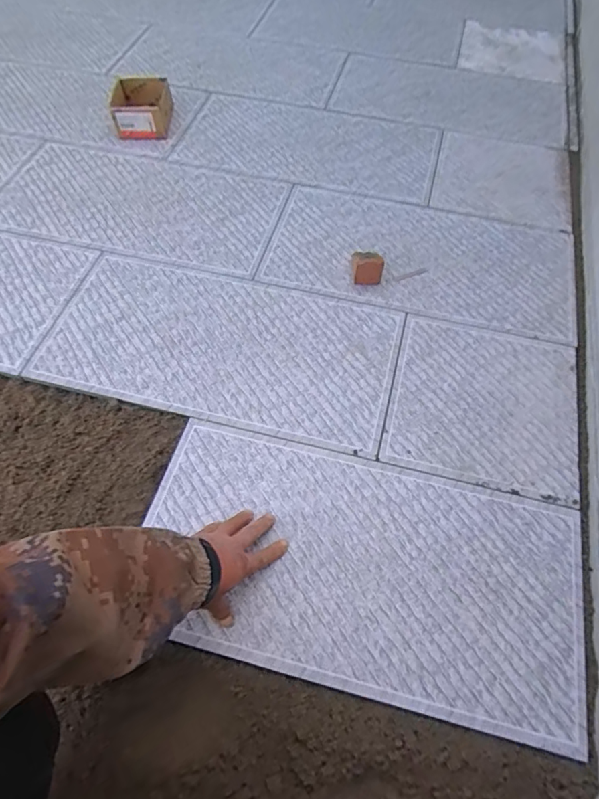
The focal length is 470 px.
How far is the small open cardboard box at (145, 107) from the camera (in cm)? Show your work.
Endpoints: (109, 107), (173, 107)
True size ~ 15.2 cm
Apparent size = 173 - 109 = 64 px
Depth = focal length * true size / apparent size = 470 * 15.2 / 64 = 111.6 cm
